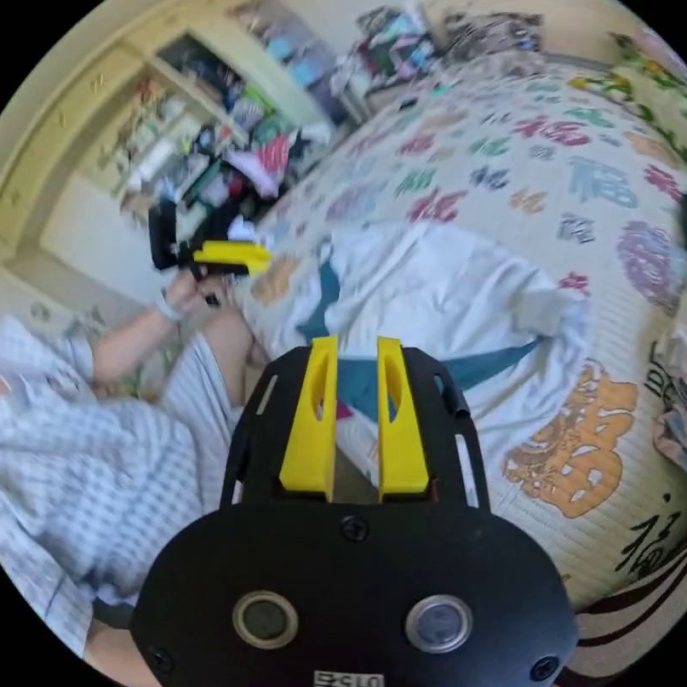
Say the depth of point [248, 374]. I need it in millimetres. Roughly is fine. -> 551 millimetres
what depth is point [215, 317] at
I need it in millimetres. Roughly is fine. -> 556 millimetres
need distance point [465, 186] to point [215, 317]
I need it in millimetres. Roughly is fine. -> 616 millimetres
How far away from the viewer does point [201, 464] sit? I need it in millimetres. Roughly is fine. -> 286 millimetres
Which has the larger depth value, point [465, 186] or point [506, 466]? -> point [465, 186]
